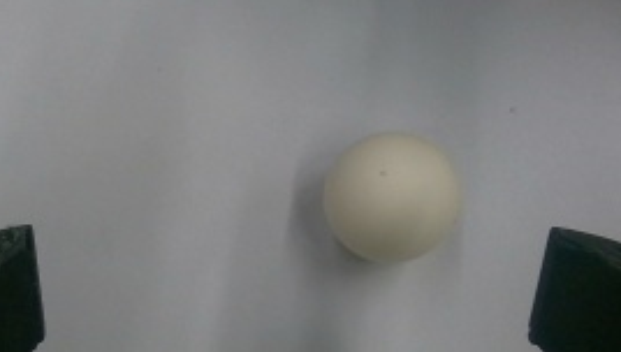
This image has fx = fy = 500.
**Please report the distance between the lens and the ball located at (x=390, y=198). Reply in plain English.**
The camera is 0.140 metres from the ball located at (x=390, y=198).

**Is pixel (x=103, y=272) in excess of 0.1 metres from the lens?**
Yep.

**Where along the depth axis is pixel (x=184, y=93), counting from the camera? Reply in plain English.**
Maybe 0.191 metres.

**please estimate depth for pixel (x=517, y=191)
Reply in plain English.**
It's about 0.186 metres away.

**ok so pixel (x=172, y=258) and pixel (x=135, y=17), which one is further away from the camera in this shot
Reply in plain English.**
Pixel (x=135, y=17) lies farther out.

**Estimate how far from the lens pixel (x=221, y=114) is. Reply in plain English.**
0.189 metres from the camera.

